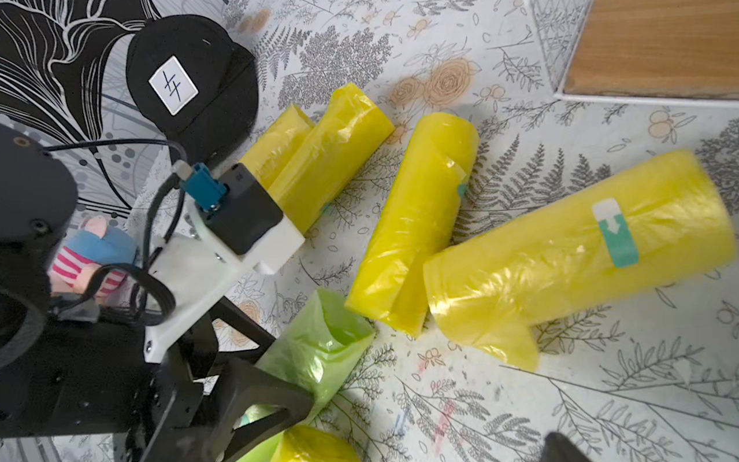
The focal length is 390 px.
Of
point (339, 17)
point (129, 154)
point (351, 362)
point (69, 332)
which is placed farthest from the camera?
point (129, 154)

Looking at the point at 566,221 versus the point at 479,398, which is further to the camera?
the point at 479,398

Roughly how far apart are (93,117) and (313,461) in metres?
0.608

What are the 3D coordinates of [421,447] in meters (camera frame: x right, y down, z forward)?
(0.031, 0.120, 0.231)

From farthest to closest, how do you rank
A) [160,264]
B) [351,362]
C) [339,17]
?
[339,17]
[351,362]
[160,264]

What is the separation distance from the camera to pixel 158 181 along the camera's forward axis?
573mm

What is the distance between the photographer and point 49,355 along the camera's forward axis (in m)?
0.165

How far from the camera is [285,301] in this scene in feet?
1.111

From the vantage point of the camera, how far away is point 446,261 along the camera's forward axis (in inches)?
8.19

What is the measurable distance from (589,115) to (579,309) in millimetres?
122

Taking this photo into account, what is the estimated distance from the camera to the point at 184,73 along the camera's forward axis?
0.485m

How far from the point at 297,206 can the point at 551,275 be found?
0.204 meters

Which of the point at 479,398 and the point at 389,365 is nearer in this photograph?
the point at 479,398

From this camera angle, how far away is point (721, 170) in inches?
7.55

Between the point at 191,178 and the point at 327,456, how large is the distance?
0.526 ft

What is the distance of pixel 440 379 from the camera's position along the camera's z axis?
238mm

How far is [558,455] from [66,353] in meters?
0.192

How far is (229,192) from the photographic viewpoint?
19.6 cm

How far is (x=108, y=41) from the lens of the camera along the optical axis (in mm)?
591

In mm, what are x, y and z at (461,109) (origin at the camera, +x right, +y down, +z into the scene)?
(71, -87, 299)

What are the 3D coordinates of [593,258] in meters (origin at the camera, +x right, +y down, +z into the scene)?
(0.099, 0.011, 0.170)

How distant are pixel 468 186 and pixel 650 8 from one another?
14.2 centimetres

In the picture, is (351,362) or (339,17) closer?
(351,362)
